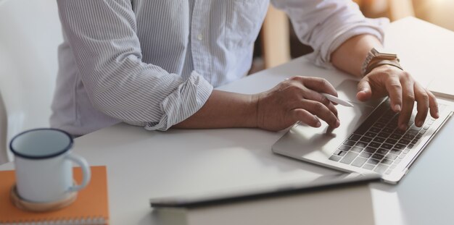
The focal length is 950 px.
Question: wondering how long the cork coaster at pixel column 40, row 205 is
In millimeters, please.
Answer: 82 mm.

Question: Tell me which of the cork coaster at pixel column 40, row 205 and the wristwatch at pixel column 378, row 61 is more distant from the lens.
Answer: The wristwatch.

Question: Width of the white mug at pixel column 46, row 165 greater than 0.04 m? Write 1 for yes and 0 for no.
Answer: 1

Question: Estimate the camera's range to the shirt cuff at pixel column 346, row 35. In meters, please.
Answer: 1.837 m.

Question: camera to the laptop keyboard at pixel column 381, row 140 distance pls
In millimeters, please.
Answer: 1506 mm.

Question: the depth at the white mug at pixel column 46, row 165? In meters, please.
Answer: 1.197 m.

